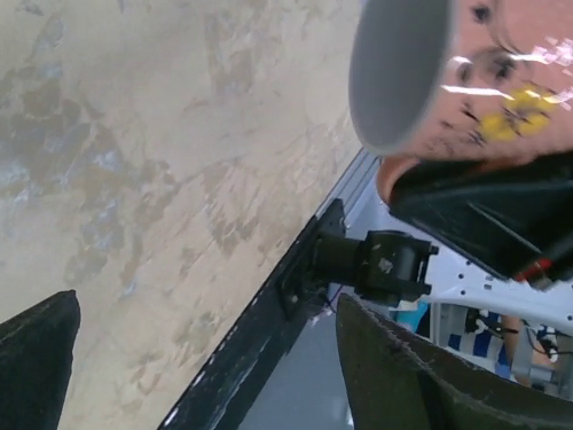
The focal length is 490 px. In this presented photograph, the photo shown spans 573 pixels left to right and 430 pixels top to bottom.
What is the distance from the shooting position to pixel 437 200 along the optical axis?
9.85 inches

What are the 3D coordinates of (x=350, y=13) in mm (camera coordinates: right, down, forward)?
(86, -279, 696)

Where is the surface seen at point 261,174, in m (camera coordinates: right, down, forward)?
(-0.028, -0.043, 0.533)

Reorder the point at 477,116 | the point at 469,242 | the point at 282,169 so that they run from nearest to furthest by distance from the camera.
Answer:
the point at 477,116
the point at 469,242
the point at 282,169

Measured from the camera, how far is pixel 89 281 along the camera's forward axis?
33.3 cm

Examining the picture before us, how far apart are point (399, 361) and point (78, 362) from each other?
29.9 cm

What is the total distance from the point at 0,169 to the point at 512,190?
0.881 ft

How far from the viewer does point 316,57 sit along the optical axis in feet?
2.03

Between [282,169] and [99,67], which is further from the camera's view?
[282,169]

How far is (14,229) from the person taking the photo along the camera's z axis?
274mm

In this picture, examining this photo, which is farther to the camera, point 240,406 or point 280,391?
point 280,391

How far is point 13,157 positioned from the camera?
0.27 metres

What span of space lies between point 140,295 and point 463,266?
1.234 feet

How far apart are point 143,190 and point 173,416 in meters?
0.22

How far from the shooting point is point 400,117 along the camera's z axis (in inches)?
7.51

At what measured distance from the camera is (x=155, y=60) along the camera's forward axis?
36.3 cm

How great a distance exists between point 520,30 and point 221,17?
314mm

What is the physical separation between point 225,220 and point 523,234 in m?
0.28

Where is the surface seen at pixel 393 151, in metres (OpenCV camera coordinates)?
(0.040, -0.024, 0.194)

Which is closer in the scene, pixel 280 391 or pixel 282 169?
pixel 282 169

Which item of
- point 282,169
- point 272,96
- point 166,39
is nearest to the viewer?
point 166,39

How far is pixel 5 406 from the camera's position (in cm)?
9.1

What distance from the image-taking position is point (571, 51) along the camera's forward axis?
0.597 feet
